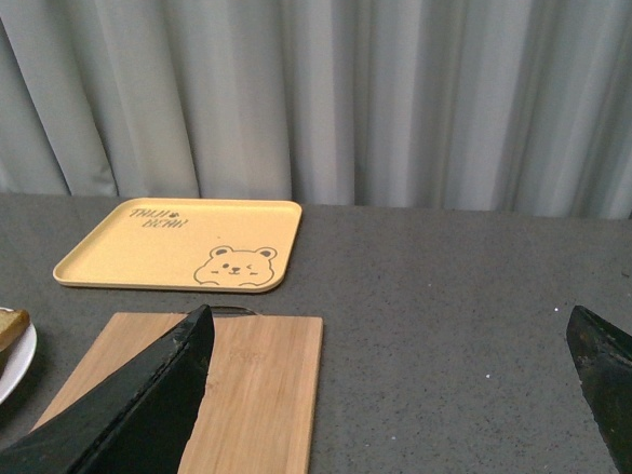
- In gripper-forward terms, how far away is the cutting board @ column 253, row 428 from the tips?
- Roughly 5.8 inches.
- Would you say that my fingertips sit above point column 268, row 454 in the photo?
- Yes.
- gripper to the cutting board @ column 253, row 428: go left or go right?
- Left for the cutting board @ column 253, row 428.
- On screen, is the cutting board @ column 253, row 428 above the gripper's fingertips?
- No.
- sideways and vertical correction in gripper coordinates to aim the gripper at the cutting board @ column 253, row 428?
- Go 3.4 inches left and 10.3 inches down.
